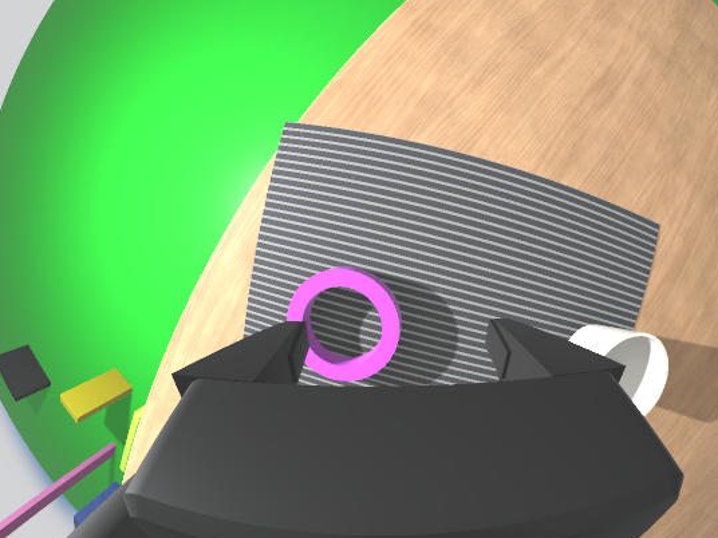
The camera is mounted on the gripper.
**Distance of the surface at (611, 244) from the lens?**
27 centimeters, roughly.

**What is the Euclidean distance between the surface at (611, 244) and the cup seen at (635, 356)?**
Close to 12 centimeters.

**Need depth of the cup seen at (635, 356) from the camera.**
About 23 centimeters from the camera.

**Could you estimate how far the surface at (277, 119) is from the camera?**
That's 126 centimeters.

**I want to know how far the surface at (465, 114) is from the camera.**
It's roughly 29 centimeters from the lens.

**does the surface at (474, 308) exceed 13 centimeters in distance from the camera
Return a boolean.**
True

